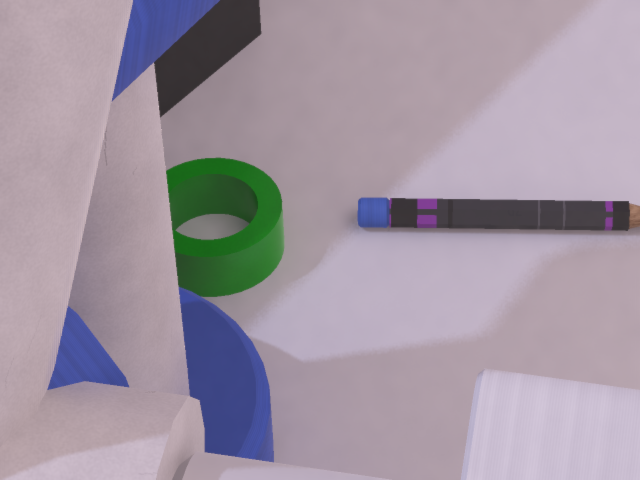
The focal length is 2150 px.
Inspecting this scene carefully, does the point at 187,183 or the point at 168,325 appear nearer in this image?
the point at 168,325

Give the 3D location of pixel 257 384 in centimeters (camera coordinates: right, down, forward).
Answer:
(-1.9, 4.3, 64.6)

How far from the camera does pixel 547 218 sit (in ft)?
2.40

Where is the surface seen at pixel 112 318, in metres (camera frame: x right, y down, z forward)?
(-0.056, 0.021, 0.577)

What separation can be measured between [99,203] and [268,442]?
0.412 ft

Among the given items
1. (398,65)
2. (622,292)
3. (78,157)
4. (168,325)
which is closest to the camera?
(78,157)

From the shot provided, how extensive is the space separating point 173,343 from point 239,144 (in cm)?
17.5

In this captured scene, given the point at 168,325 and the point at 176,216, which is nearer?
the point at 168,325

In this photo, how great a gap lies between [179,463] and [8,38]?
123 millimetres

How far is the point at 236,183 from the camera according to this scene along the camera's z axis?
2.411 ft

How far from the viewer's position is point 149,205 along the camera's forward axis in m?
0.57

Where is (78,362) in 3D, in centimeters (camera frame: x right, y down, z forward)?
(-5.6, 2.8, 49.6)

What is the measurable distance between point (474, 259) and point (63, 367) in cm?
26.1

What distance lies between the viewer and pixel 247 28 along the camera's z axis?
808mm

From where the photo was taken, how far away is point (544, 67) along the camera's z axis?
0.80 m

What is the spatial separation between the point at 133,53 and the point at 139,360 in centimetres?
11.4

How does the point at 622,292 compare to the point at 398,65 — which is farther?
the point at 398,65

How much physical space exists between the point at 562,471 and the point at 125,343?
6.11 inches

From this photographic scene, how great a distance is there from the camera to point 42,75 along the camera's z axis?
423 mm

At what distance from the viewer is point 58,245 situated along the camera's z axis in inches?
17.90

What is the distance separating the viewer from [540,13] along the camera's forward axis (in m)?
0.82

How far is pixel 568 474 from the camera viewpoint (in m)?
0.48

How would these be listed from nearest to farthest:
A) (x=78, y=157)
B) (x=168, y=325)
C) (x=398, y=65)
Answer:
1. (x=78, y=157)
2. (x=168, y=325)
3. (x=398, y=65)
